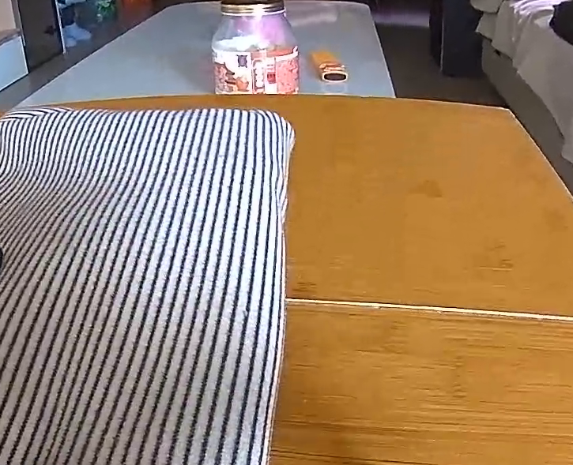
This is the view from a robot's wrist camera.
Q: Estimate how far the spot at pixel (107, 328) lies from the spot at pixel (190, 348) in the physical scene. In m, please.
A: 0.030 metres.
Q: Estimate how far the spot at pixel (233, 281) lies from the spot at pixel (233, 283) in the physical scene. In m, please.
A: 0.001 metres.
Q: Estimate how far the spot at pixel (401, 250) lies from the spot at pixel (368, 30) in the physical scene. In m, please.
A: 1.139 metres.
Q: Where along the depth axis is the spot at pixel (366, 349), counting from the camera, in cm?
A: 21.0 centimetres.
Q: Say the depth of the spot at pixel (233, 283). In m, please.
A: 0.207 metres.
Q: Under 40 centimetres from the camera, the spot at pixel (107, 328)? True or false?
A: True.
